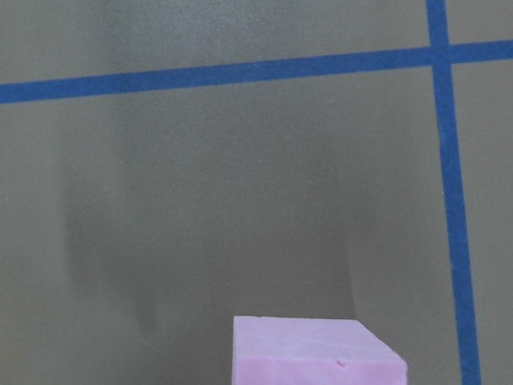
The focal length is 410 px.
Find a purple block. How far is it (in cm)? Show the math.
Location: (296, 367)
Opposite edges: (233, 366), (406, 366)
Span in the image = 406 - 233 = 173 px
Real span ~ 5.9 cm
Depth = focal length * real span / span in the image = 410 * 5.9 / 173 = 14.0 cm
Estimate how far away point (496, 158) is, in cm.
21.2
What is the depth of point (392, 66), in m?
0.212
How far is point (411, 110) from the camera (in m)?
0.212
